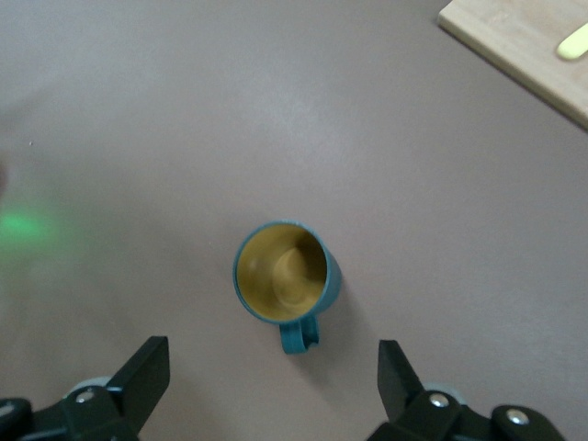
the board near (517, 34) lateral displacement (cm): 23.8 to the right
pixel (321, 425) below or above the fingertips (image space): below
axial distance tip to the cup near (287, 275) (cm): 21.5
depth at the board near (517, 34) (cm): 36.5
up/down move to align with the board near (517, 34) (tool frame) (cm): 24.0 up
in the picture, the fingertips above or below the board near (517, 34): below
